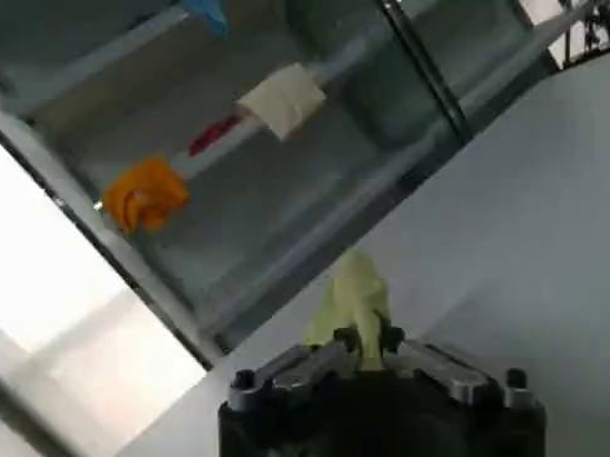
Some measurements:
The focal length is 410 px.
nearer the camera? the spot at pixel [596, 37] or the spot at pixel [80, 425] the spot at pixel [80, 425]
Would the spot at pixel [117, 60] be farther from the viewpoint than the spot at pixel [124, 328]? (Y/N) N
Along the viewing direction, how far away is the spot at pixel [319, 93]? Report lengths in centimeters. 119 centimetres
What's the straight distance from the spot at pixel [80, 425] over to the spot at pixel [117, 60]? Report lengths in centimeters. 132 centimetres
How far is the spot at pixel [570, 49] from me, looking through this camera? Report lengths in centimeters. 193 centimetres
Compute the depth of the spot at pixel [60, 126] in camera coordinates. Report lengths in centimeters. 126 centimetres
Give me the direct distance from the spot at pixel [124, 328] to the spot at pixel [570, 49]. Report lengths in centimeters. 240 centimetres
